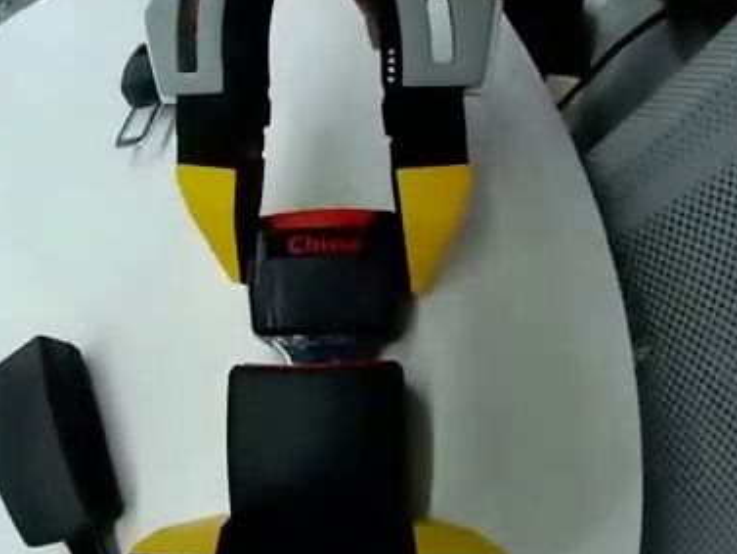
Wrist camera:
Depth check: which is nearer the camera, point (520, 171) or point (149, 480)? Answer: point (149, 480)
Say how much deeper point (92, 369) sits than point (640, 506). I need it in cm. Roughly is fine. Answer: 2 centimetres
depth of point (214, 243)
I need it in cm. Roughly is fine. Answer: 13 centimetres
